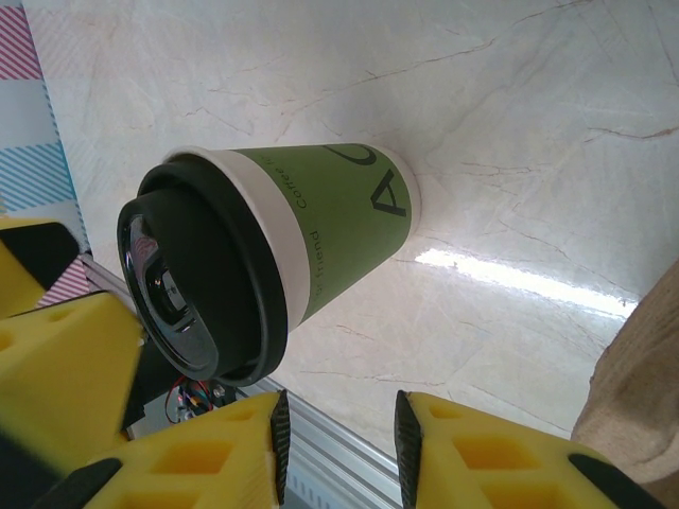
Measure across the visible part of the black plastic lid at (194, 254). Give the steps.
Physical size ≈ 8.5 cm
Opposite edges: (160, 165), (244, 385)
Apparent size = sqrt((244 - 160)^2 + (385 - 165)^2) = 235 px
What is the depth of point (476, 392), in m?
0.233
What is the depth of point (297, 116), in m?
0.258
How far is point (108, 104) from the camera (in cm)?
43.1
